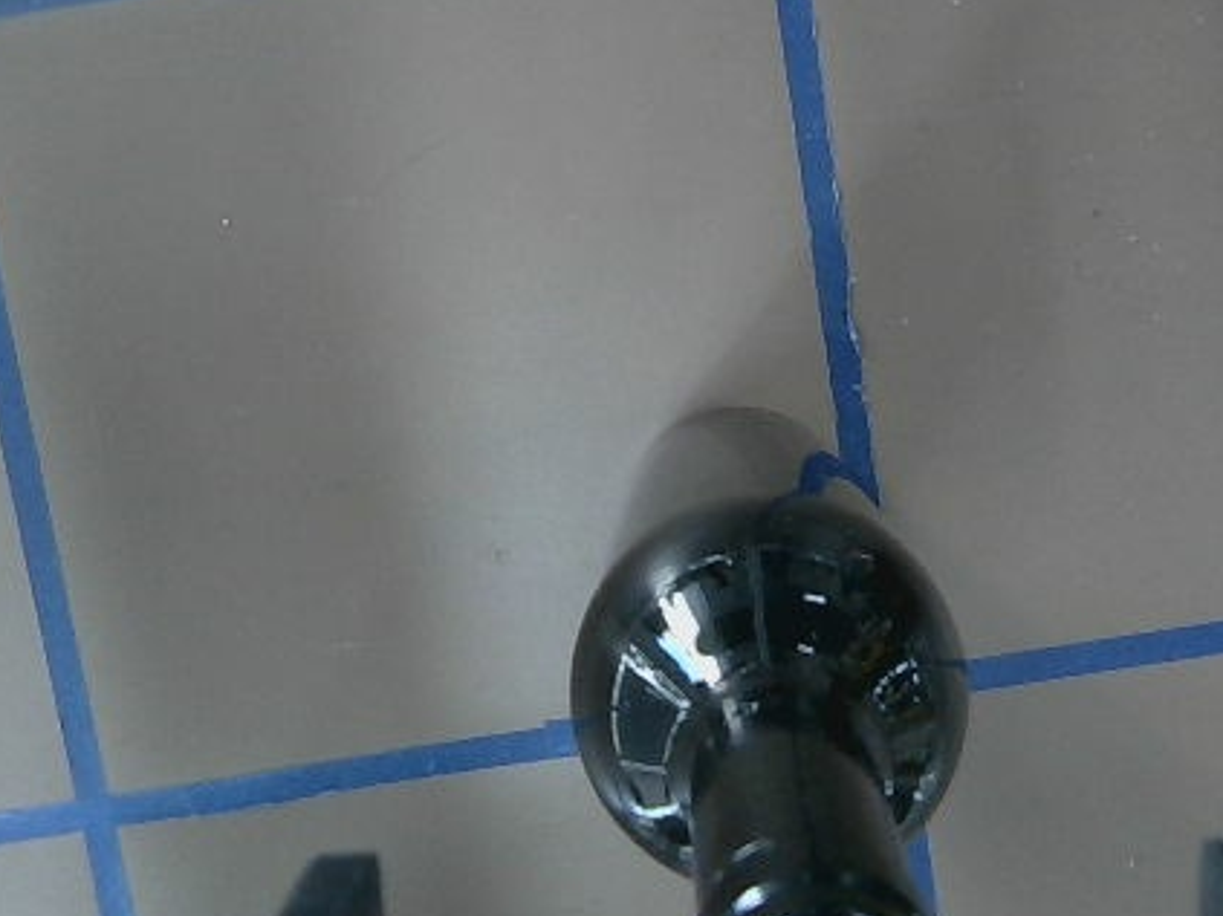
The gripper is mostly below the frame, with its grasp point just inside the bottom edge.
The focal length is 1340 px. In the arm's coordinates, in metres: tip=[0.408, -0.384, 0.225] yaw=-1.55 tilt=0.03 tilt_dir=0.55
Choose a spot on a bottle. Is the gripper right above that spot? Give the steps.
Bottle: pixel (770, 686)
Going straight down, the gripper lands at: (784, 875)
Error right in the picture ≈ 0.000 m
Error up in the picture ≈ 0.007 m
Picture right, in the arm's axes = (cos(yaw), sin(yaw)) = (cos(-1.55), sin(-1.55)) = (0.021, -1.000)
Picture up, in the arm's axes = (-sin(yaw), cos(yaw)) = (1.000, 0.021)
Move = error right * picture right + error up * picture up = 0.000 * (0.021, -1.000) + 0.007 * (1.000, 0.021) = (0.007, 0.000) m
Target = tip + move = (0.408, -0.384) + (0.007, 0.000) = (0.415, -0.384) m
Distance to move = sqrt(0.007^2 + 0.000^2) = 0.007 m
Lined up (within 0.02 m)? 0.007 < 0.02, so yes
